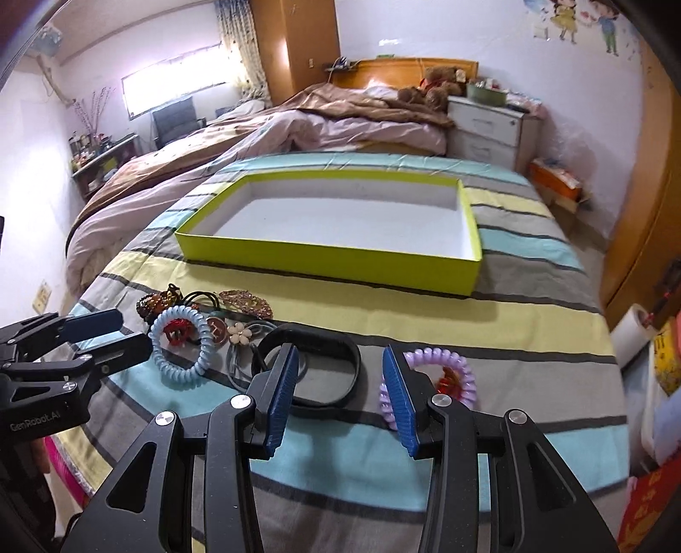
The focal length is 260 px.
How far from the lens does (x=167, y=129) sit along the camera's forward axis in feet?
6.015

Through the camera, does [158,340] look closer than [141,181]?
Yes

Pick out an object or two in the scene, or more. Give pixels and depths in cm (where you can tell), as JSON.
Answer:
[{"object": "purple spiral tie", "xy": [443, 379]}, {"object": "black band", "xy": [315, 366]}, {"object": "lime-green open box", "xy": [324, 260], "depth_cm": 19.2}, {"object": "light-blue spiral hair tie", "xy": [181, 347]}]

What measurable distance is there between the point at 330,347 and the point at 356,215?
0.161 metres

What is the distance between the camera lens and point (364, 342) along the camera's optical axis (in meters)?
0.162

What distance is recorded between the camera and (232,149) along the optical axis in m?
0.705

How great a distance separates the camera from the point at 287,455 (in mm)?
113

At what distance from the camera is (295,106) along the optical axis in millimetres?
1752

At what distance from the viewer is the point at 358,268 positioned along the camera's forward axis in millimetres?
189

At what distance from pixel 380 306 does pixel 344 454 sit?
0.336ft

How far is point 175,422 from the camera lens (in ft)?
0.205

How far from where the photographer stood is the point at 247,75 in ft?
6.533

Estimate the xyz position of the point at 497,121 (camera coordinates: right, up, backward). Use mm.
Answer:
(701, 723, -829)

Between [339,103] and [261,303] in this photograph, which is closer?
[261,303]

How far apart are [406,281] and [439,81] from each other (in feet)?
4.982

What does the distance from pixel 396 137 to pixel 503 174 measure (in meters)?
0.748

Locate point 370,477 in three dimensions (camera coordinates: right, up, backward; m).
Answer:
(0.016, -0.094, -0.102)

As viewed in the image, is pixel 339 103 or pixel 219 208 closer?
pixel 219 208
